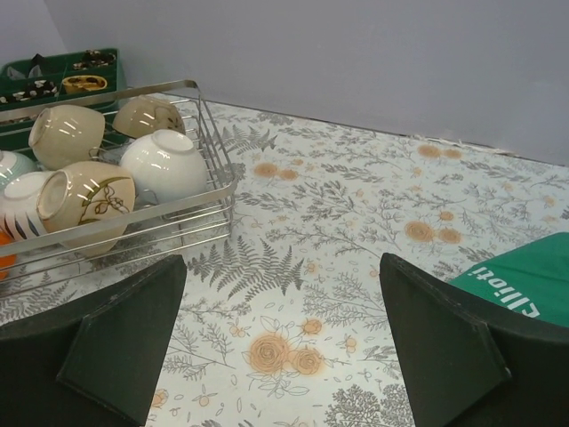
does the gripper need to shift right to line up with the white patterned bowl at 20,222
No
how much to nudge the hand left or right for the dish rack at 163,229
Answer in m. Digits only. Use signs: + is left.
+0.174
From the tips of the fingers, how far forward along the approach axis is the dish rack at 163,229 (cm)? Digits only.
22.6
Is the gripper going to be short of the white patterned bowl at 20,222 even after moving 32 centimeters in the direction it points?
No
